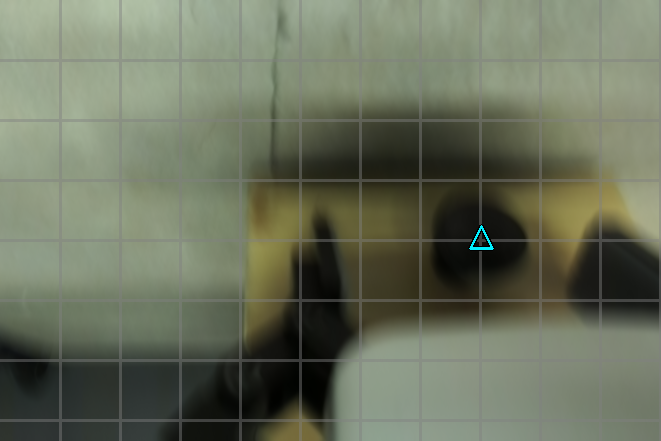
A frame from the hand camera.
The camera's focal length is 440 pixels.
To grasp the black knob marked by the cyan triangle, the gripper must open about 3.2 centimeters.
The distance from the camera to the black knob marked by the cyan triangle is 15.3 centimeters.
